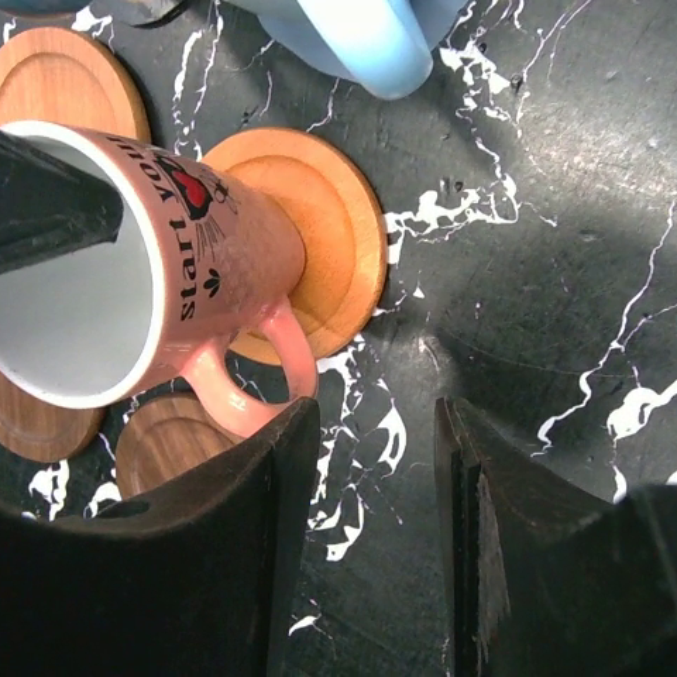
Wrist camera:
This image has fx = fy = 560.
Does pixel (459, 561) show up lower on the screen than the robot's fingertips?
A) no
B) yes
B
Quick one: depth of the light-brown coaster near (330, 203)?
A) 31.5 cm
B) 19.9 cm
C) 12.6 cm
B
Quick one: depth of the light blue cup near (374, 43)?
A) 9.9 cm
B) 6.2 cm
A
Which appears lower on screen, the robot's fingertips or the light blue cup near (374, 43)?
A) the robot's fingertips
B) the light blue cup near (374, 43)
A
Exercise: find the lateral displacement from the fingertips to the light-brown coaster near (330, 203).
left 1.7 cm
